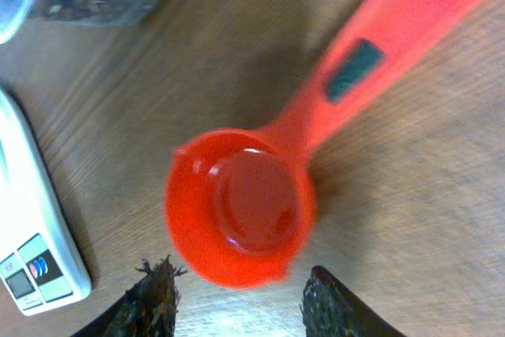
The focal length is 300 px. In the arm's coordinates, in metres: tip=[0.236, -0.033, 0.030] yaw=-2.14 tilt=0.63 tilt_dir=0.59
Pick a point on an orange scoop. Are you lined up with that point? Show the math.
Orange scoop: at (241, 197)
Where the gripper would land if it went straight down: (292, 240)
Offset right in the picture ≈ -0.024 m
Offset up in the picture ≈ 0.014 m
Picture right, in the arm's axes = (cos(yaw), sin(yaw)) = (cos(-2.14), sin(-2.14)) = (-0.539, -0.842)
Picture up, in the arm's axes = (-sin(yaw), cos(yaw)) = (0.842, -0.539)
Move = offset right × picture right + offset up × picture up = -0.024 × (-0.539, -0.842) + 0.014 × (0.842, -0.539) = (0.025, 0.013) m
Target = tip + move = (0.236, -0.033) + (0.025, 0.013) = (0.261, -0.020) m
Length of the move = √(0.025² + 0.013²) = 0.028 m
Lined up (within 0.02 m)? 0.028 ≥ 0.02, so no
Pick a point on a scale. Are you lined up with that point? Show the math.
Scale: at (2, 201)
Where the gripper would land if it went straight down: (292, 240)
Offset right in the picture ≈ -0.247 m
Offset up in the picture ≈ -0.022 m (measured parallel to the ground, though from here the point appears above the landing spot)
Picture right, in the arm's axes = (cos(yaw), sin(yaw)) = (cos(-2.14), sin(-2.14)) = (-0.539, -0.842)
Picture up, in the arm's axes = (-sin(yaw), cos(yaw)) = (0.842, -0.539)
Move = offset right × picture right + offset up × picture up = -0.247 × (-0.539, -0.842) + (-0.022) × (0.842, -0.539) = (0.115, 0.220) m
Target = tip + move = (0.236, -0.033) + (0.115, 0.220) = (0.351, 0.187) m
Length of the move = √(0.115² + 0.220²) = 0.248 m
Lined up (within 0.02 m)? 0.248 ≥ 0.02, so no
